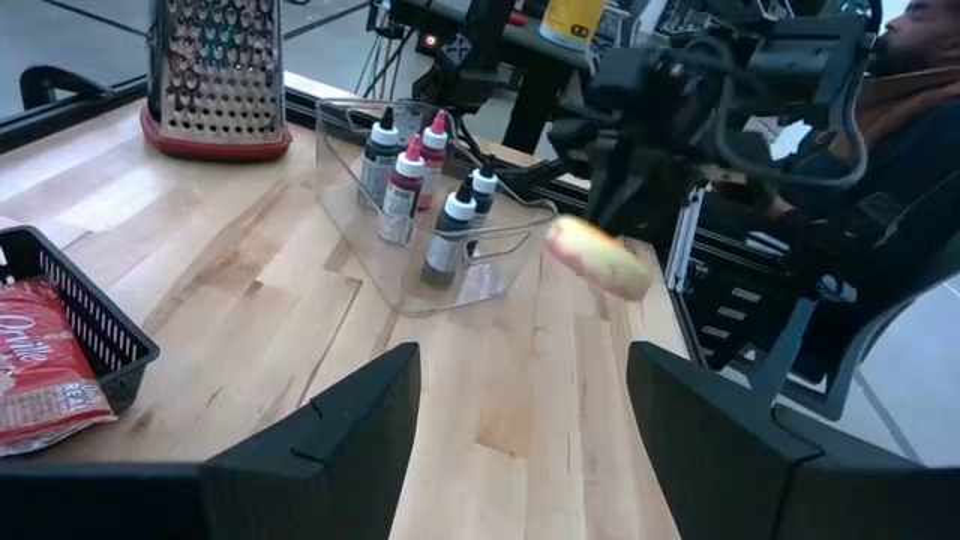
**Question:** Move the end effector until it points at the red popcorn bag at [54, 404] — how far in each direction, sideways and vertical?
**Answer:** Left: 8 inches and down: 3 inches

**Question:** 11 inches forward along the gripper axis — would that still leave it short of the pale round bun? Answer yes or no.
**Answer:** No

**Question:** which way to nudge the arm for the pale round bun, left or right
**Answer:** Right

**Question:** what depth is the red popcorn bag at
**Answer:** About 9 inches

